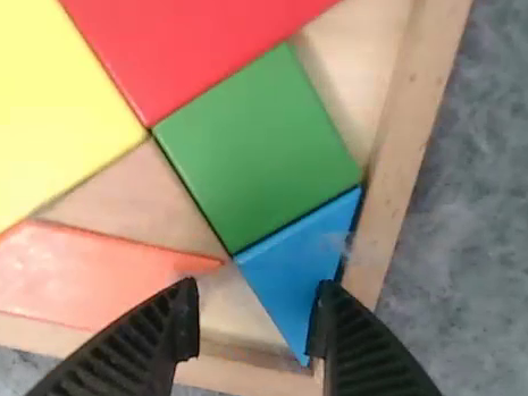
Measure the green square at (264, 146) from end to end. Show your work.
True size ≈ 3.8 cm
Endpoints: (191, 190), (325, 110)
Size in pixels = sqrt((325 - 191)^2 + (190 - 110)^2) = 156 px
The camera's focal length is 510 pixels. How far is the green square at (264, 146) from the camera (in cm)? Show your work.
Depth = focal length * true size / size in pixels = 510 * 3.8 / 156 = 12.4 cm
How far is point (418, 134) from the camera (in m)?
0.123
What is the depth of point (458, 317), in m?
0.138
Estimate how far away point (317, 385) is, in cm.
14.2
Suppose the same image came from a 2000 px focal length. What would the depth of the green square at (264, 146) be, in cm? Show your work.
Depth = focal length * true size / size in pixels = 2000 * 3.8 / 156 = 48.7 cm
